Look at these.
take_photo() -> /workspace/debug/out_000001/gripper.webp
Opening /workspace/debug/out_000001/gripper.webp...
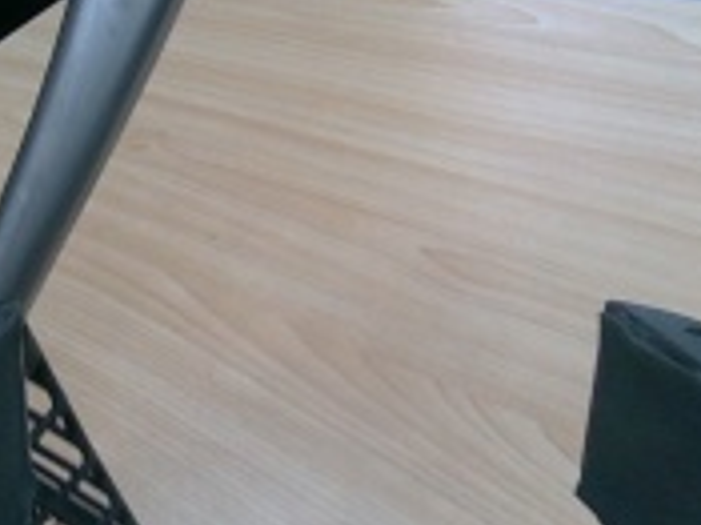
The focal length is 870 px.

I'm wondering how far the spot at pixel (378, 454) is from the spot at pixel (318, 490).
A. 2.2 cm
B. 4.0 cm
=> A
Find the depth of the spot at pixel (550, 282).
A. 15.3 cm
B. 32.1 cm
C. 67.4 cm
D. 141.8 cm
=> B
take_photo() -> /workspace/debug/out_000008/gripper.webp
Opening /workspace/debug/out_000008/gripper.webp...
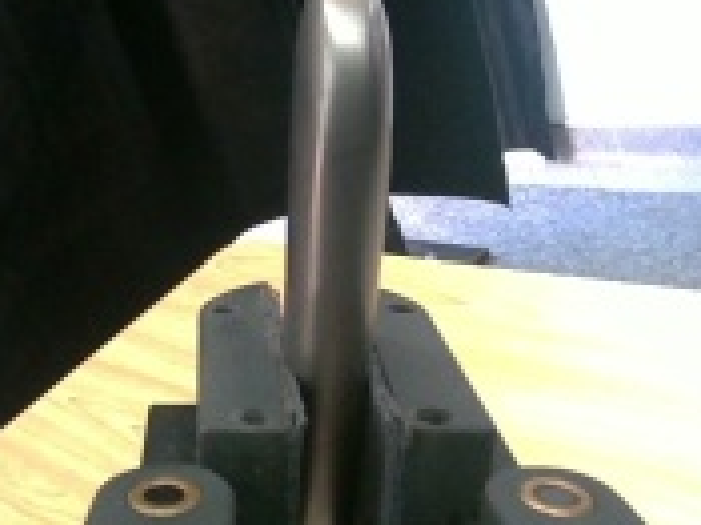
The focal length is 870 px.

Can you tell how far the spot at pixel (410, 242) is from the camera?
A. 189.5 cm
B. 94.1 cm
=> A
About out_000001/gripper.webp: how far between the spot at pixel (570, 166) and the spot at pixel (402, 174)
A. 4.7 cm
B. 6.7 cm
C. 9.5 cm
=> B
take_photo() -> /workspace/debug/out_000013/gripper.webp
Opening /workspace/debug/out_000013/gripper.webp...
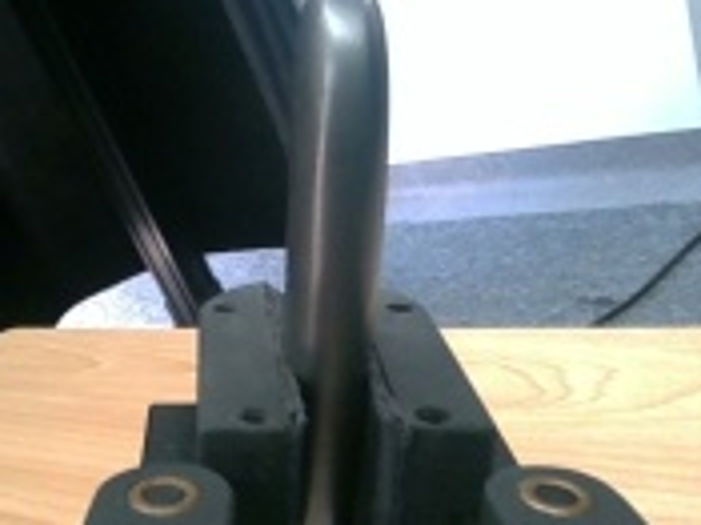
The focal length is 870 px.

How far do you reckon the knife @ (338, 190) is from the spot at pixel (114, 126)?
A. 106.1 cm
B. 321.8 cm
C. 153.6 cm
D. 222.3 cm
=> C
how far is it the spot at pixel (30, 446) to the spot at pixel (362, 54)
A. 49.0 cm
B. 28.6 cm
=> A
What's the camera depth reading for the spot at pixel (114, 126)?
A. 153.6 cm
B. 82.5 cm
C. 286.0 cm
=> A
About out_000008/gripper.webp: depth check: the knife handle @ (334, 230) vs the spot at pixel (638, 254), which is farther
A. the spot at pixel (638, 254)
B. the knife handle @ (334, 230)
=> A
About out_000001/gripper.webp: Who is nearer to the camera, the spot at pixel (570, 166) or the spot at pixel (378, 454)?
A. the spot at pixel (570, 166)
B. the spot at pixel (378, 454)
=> B
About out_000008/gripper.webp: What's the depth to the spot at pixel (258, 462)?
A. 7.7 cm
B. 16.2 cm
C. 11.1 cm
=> A
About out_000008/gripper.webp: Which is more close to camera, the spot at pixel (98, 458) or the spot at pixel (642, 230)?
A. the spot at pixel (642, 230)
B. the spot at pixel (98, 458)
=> B
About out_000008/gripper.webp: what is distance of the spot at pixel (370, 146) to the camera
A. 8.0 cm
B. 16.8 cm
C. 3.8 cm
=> A
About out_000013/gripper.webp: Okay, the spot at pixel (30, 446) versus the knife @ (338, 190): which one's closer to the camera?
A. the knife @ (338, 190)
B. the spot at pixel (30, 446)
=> A
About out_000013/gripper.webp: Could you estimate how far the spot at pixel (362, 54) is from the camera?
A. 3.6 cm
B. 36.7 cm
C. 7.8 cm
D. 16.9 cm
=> C
